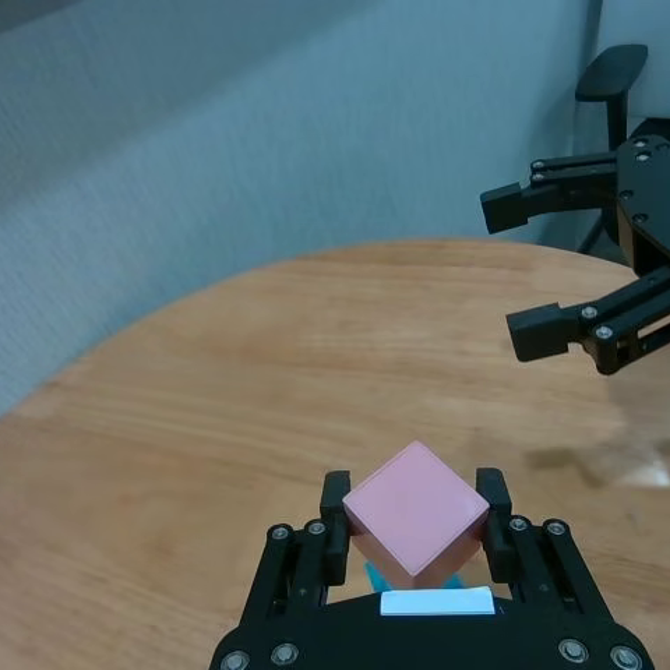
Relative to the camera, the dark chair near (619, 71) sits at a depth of 981mm.
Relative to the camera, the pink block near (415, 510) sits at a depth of 149mm.
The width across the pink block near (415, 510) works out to 37mm.
